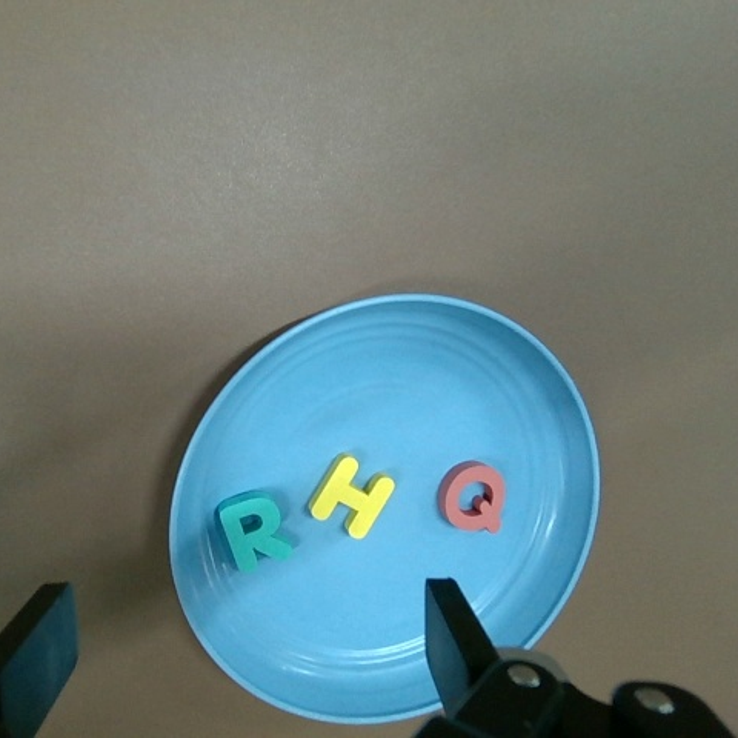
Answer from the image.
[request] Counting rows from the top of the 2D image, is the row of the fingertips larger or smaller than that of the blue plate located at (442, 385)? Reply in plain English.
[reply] The row number is larger for the fingertips.
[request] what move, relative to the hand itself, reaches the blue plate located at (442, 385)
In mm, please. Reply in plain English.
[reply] Estimate: 81 mm right, 41 mm up and 114 mm forward.
